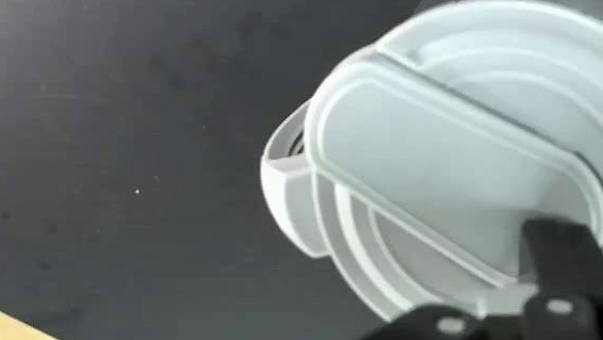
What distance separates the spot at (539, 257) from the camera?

145 millimetres

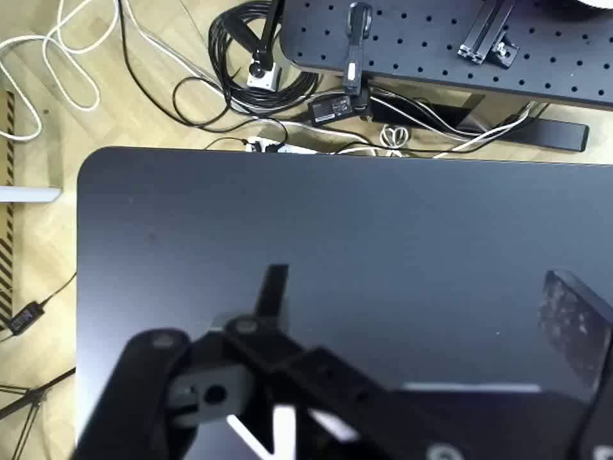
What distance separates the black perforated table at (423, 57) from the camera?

566 millimetres

